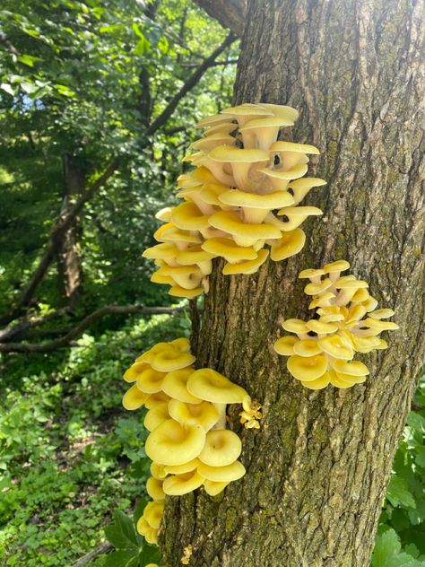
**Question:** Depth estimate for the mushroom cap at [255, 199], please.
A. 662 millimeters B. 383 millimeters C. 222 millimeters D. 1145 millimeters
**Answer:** B

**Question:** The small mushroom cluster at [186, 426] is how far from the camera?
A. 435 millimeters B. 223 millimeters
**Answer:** A

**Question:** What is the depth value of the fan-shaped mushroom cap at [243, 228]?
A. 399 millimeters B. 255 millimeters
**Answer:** A

